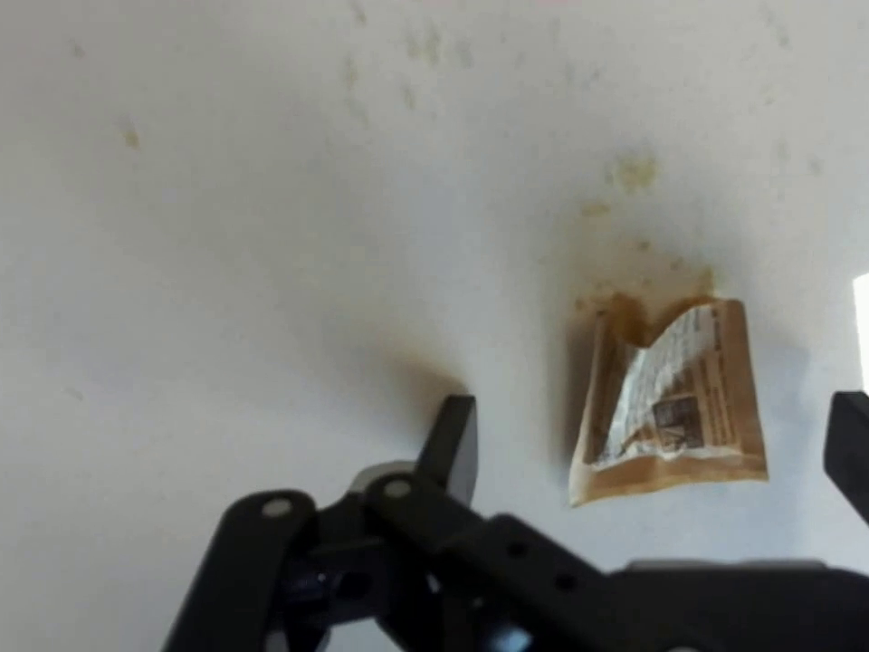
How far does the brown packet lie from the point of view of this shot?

15.3 cm

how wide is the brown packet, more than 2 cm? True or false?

true

